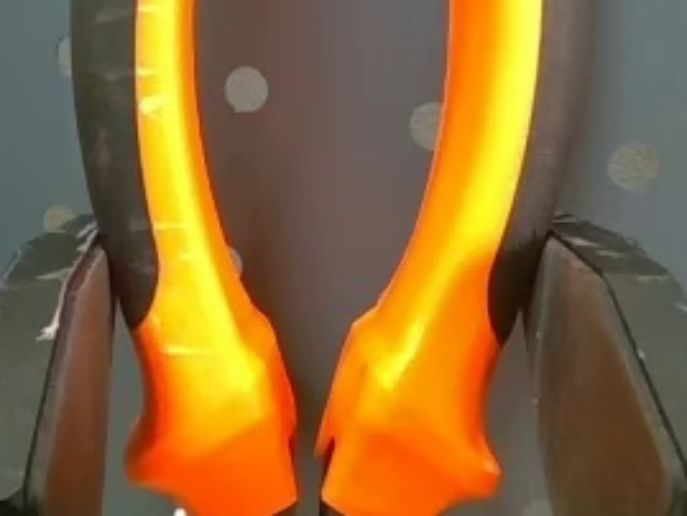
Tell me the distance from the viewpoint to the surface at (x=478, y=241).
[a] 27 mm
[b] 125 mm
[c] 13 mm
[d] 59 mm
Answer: [b]
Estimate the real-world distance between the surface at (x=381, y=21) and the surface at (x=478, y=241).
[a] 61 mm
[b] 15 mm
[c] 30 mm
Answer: [c]
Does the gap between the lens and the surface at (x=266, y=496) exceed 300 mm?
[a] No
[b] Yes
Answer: [a]
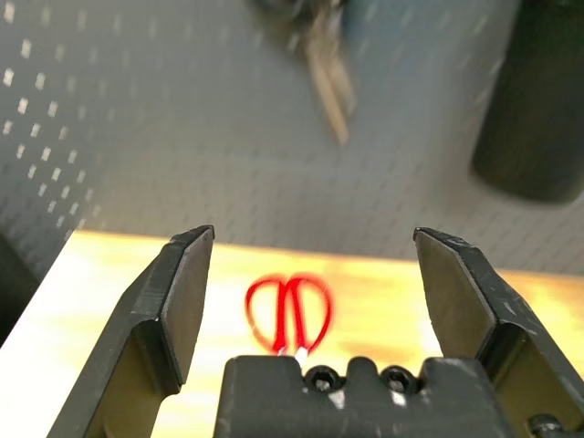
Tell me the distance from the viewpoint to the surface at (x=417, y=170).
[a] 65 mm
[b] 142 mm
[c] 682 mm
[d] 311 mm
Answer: [d]
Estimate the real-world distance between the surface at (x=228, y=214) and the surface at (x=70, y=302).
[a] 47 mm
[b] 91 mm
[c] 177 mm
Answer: [c]
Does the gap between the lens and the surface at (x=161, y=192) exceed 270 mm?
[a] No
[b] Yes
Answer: [b]
